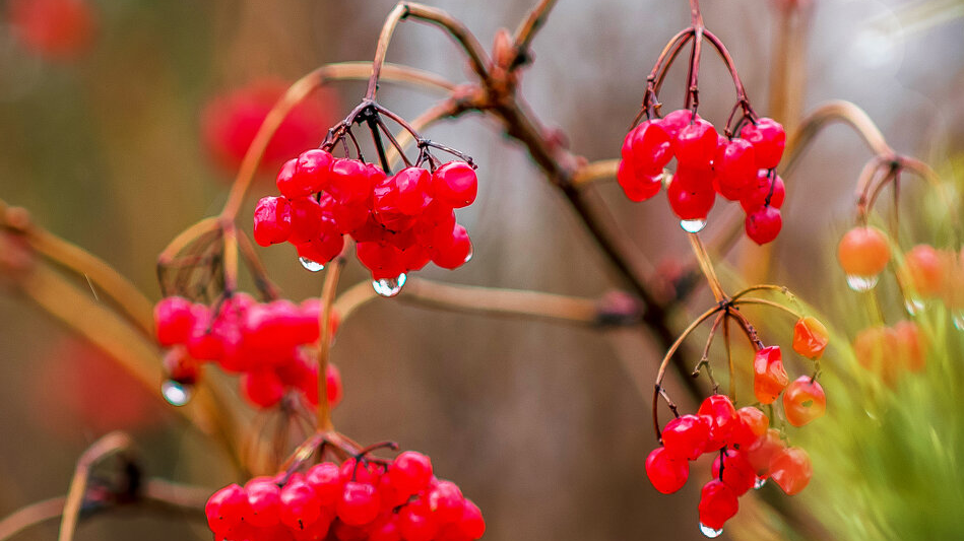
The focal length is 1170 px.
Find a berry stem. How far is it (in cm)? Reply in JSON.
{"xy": [494, 301], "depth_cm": 28.7}
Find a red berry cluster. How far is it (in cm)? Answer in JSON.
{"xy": [334, 530], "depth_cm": 21.8}
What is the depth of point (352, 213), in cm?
20.2
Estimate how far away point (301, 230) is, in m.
0.205
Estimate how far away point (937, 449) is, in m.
0.221
